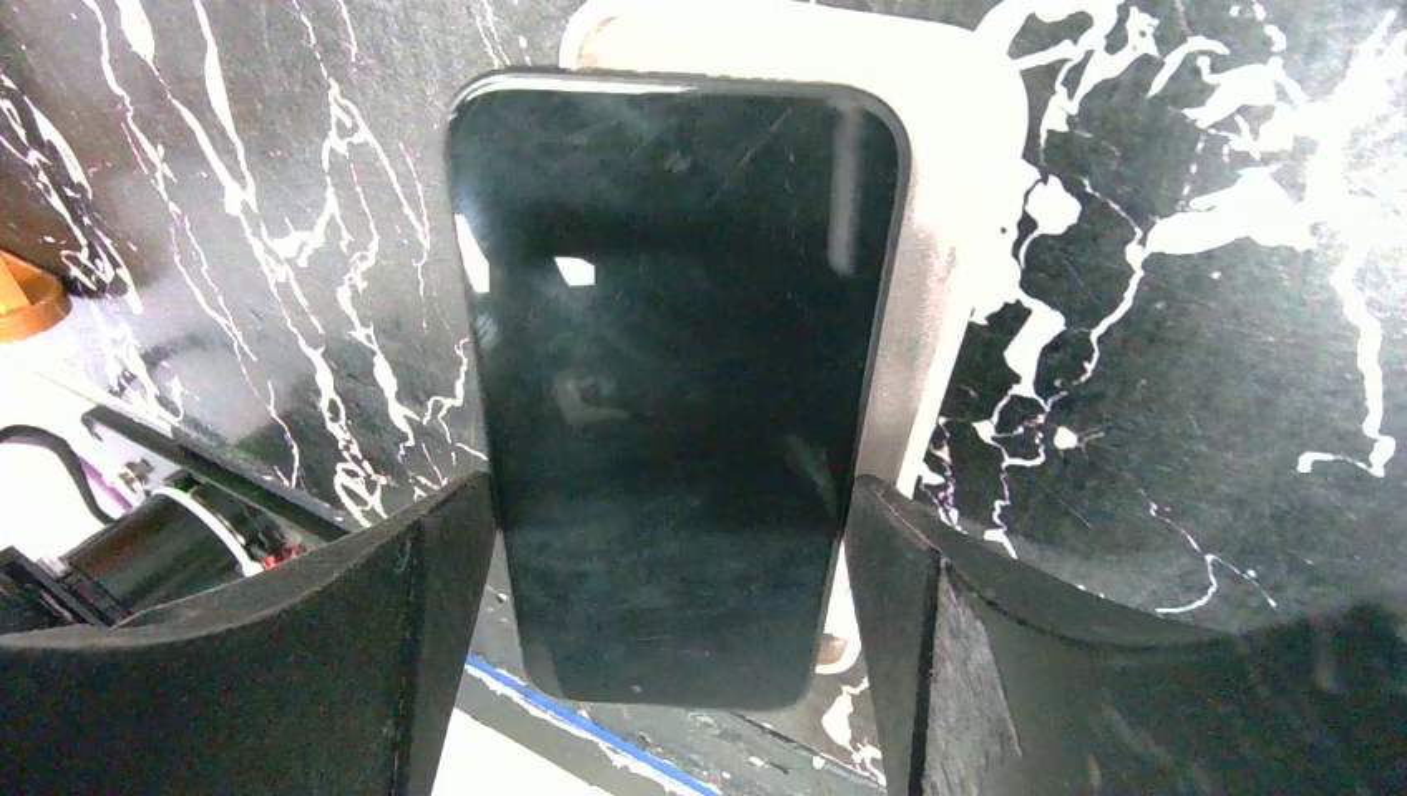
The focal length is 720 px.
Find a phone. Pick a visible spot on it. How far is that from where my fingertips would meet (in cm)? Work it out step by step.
Where the fingertips would meet: pixel (666, 490), depth ≈ 14.9 cm
Phone: pixel (676, 203), depth ≈ 11.6 cm
Ahead = object depth - fingertip depth = 11.6 - 14.9 = -3.3 cm
Right of the fingertips ≈ 0.3 cm
Down from the fingertips ≈ -5.0 cm
Total distance = √(ahead² + right² + down²) = √((-3.3)² + 0.3² + (-5.0)²) = 6.0 cm
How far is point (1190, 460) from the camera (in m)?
0.122
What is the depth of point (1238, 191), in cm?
9.8
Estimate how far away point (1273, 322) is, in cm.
10.4
